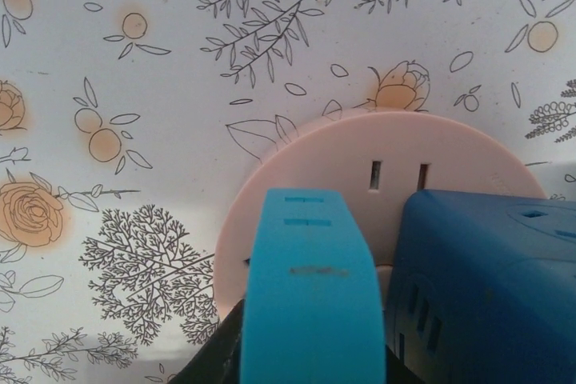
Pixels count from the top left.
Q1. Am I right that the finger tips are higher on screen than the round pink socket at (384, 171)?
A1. no

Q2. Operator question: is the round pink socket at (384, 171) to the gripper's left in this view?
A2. no

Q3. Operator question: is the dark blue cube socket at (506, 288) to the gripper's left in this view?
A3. no

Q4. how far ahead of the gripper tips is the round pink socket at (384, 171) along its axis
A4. roughly 2.8 centimetres

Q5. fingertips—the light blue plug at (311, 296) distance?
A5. roughly 4.7 centimetres

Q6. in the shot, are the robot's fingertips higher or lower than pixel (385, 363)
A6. higher

